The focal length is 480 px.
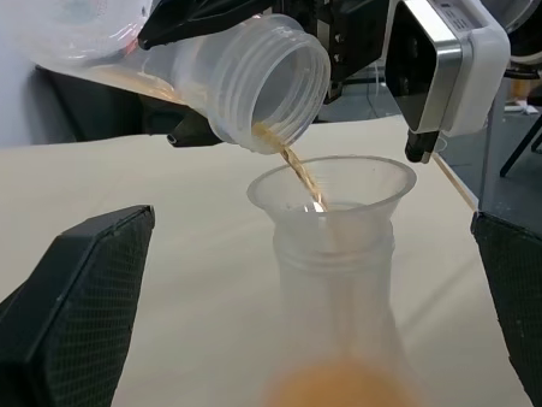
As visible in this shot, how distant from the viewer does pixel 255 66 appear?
14.8 centimetres

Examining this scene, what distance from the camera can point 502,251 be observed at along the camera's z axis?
0.295 feet

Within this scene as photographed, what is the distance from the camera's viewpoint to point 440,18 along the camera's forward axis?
146 mm

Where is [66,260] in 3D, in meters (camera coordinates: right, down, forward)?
(-0.030, 0.008, 0.070)

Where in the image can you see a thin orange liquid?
(303, 170)

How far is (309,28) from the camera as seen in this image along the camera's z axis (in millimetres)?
184

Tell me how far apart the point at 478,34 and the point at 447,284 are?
0.225 m

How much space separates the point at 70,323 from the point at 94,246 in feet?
0.044

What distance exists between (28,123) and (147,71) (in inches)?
33.42

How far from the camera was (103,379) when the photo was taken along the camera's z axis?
0.244ft

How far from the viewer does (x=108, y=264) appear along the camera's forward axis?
0.249ft

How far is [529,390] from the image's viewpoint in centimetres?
8.0

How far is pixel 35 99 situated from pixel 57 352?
0.976 m

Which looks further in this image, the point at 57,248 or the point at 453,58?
the point at 453,58

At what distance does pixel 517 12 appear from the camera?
260 mm

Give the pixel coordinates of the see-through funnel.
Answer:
(333, 188)

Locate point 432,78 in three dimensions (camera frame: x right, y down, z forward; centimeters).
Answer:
(4.9, -3.8, 14.3)

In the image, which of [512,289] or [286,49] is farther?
[286,49]

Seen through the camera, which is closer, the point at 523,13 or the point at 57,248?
the point at 57,248
